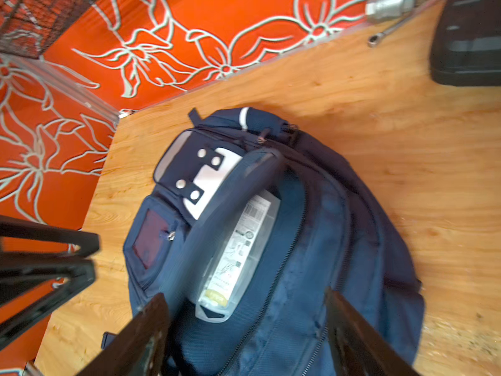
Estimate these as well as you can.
Question: Estimate from the photo: is the black ribbed hard case at x=493, y=42 within 700 millimetres of the gripper's fingertips in a straight line? Return a boolean.
Answer: true

Question: For the black ribbed hard case at x=493, y=42 to reach the location of the printed label at x=241, y=248, what distances along the camera's left/right, up/down and forward/back are needed? Give it in mm. Positive means right and up and forward.
Answer: -258, -199, 12

